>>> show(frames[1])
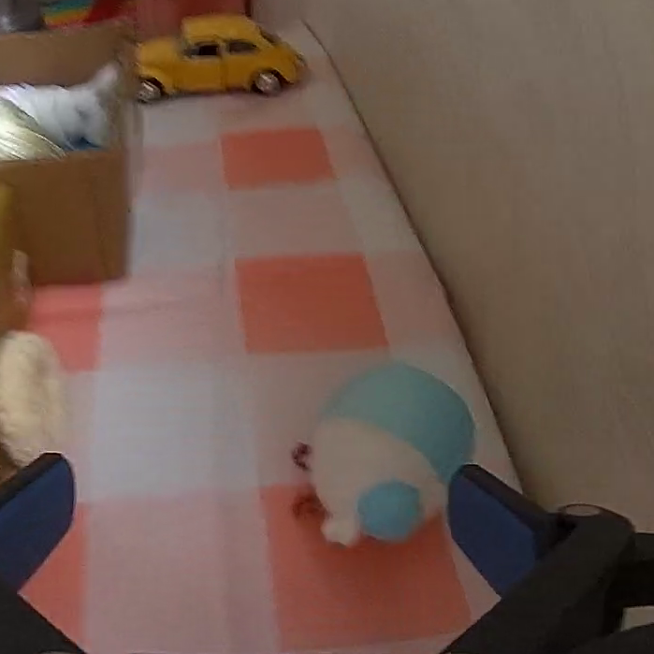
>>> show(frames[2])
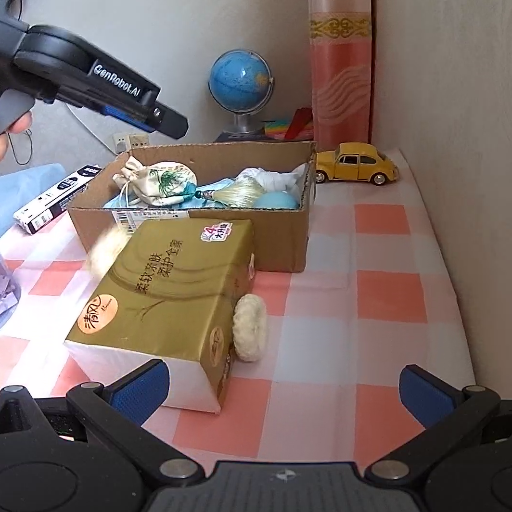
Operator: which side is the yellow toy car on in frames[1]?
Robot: left
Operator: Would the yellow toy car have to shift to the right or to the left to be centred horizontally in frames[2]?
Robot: left
